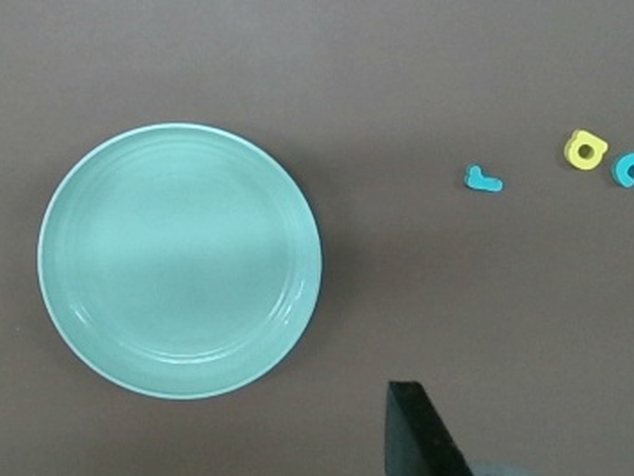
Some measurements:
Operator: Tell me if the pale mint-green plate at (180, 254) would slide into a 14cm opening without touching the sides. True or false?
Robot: false
